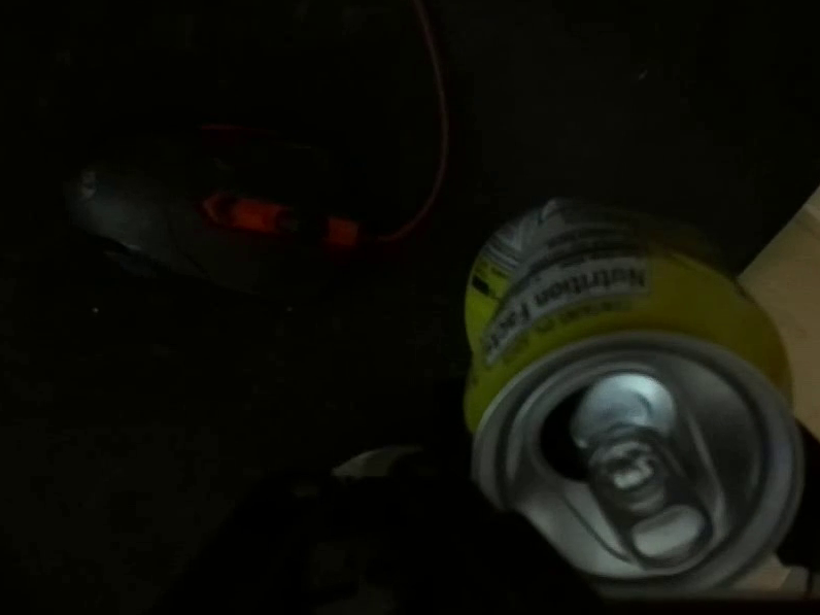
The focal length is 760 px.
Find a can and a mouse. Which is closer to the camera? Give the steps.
Can: at (722, 407), depth ≈ 12.7 cm
Mouse: at (217, 216), depth ≈ 28.5 cm
Compare the depths: 12.7 < 28.5
Answer: can
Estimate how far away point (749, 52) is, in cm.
32.8
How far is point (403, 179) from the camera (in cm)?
32.1
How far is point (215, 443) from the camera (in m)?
0.327
